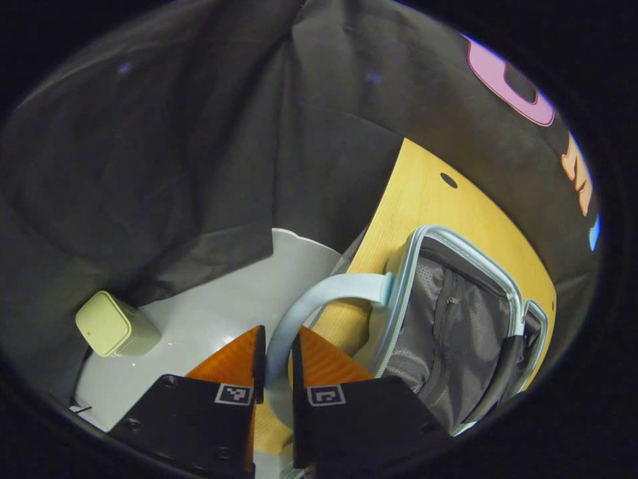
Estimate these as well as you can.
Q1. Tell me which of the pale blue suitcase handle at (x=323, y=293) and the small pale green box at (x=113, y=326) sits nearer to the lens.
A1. The pale blue suitcase handle sits closer.

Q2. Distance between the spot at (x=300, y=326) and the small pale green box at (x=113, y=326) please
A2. About 63.7 centimeters apart.

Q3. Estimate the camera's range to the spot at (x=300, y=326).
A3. Roughly 12.1 centimeters from the viewpoint.

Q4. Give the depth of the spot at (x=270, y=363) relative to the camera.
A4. It's 10.1 centimeters away.

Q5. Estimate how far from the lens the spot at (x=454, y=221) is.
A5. Its depth is about 34.8 centimeters.

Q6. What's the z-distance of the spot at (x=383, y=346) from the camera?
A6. Looks like 11.6 centimeters.

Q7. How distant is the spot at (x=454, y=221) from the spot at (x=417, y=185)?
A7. I get 10.6 centimeters.

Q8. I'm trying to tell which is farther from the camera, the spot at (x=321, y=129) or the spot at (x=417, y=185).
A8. Farther: the spot at (x=321, y=129)

